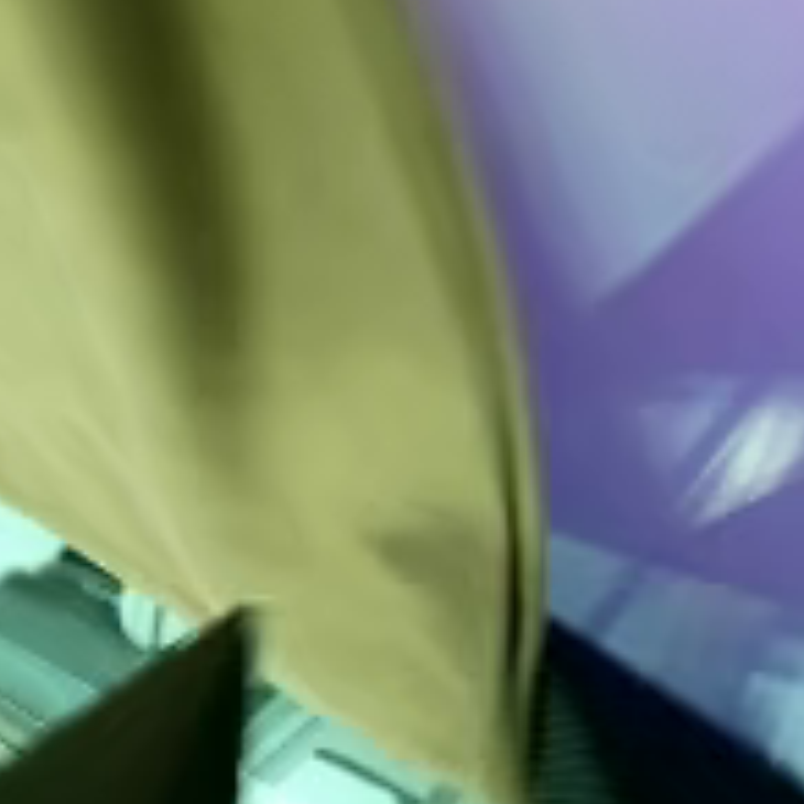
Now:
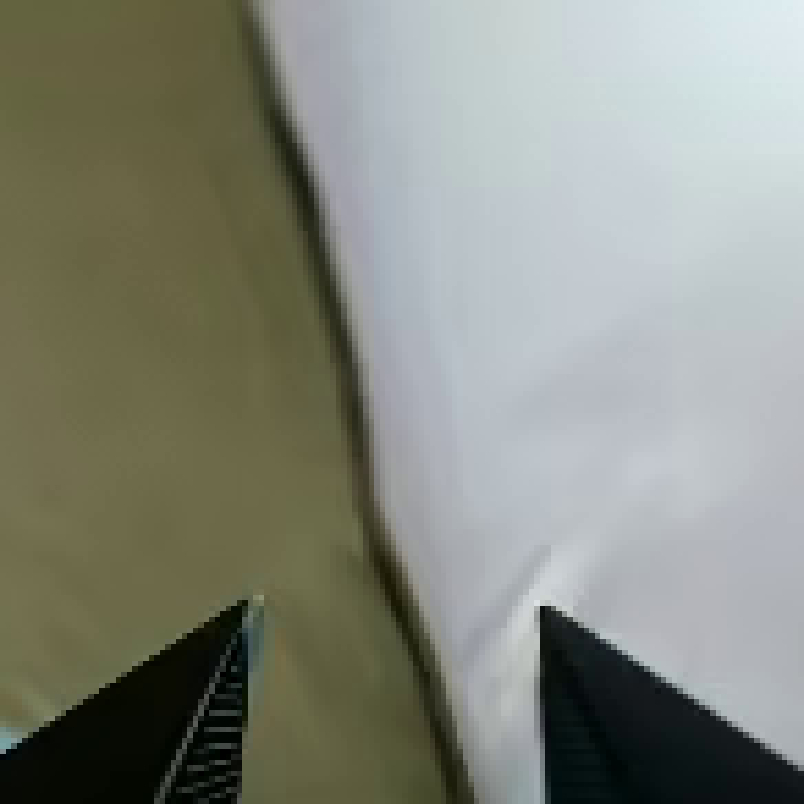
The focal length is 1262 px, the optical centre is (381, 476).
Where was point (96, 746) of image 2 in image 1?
on the gripper
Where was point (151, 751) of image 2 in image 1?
on the gripper
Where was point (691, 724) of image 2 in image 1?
on the gripper
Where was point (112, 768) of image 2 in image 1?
on the gripper
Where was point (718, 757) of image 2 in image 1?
on the gripper
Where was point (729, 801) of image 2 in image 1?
on the gripper
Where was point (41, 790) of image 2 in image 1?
on the gripper
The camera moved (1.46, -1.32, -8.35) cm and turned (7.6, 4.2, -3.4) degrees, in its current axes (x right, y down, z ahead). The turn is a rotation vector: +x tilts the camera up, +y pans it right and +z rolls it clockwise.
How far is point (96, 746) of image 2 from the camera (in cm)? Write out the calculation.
Same point in image 1: it moves with the camera, so can't triangulate
Depth ≈ 14.5 cm
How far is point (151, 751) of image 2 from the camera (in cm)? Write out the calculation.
Same point in image 1: it moves with the camera, so can't triangulate
Depth ≈ 14.9 cm
